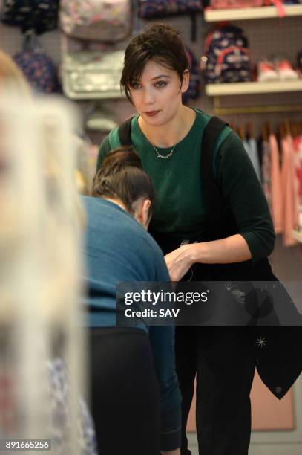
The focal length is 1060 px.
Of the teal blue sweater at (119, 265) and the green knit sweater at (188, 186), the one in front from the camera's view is the teal blue sweater.
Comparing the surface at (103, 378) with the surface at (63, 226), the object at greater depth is the surface at (103, 378).
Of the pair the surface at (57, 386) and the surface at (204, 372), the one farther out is the surface at (204, 372).
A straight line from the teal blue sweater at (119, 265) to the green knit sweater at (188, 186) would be 0.54 metres long.
